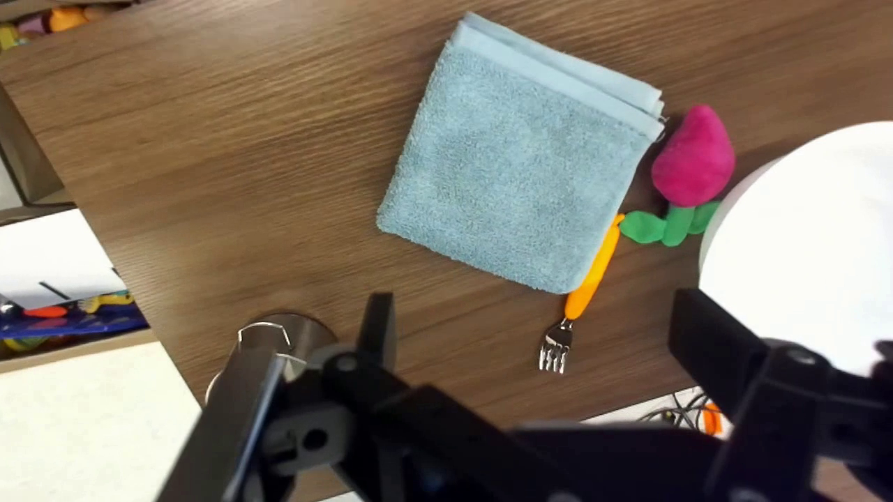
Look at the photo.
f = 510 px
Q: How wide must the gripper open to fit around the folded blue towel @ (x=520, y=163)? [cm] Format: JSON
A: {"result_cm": 16.8}
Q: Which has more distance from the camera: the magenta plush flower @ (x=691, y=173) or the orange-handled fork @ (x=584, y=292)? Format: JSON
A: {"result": "orange-handled fork"}
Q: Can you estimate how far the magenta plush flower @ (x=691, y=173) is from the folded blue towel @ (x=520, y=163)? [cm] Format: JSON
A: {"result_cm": 11.8}
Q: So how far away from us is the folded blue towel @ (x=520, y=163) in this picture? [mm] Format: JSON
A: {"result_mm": 373}
